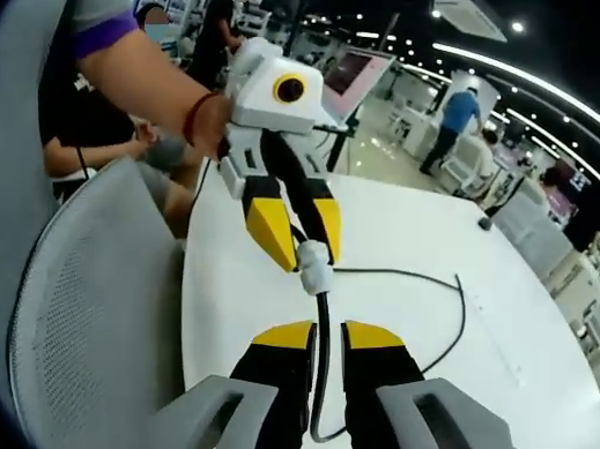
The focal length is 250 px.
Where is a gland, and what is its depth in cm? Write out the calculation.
Pixel: (313, 261)
Edge pixels: (310, 241), (320, 293)
Size in pixels = √((320 - 310)² + (293 - 241)²) = 53 px
Real size ≈ 3.3 cm
Depth = focal length · real size / size in pixels = 250 · 3.3 / 53 = 15.6 cm
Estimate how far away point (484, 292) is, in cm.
51.8
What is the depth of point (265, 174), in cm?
16.7
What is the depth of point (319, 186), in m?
0.19
